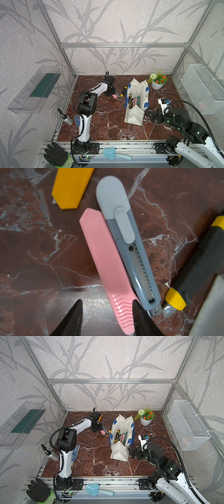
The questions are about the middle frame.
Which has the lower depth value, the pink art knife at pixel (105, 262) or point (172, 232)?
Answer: pink art knife at pixel (105, 262)
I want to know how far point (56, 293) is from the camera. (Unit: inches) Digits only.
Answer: 4.0
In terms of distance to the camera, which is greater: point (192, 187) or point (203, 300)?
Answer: point (203, 300)
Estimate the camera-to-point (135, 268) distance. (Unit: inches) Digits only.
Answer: 4.2
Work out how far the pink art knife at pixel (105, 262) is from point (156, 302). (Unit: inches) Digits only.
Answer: 3.3
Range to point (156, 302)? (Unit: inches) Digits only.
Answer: 4.8
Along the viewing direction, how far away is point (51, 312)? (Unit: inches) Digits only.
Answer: 4.1
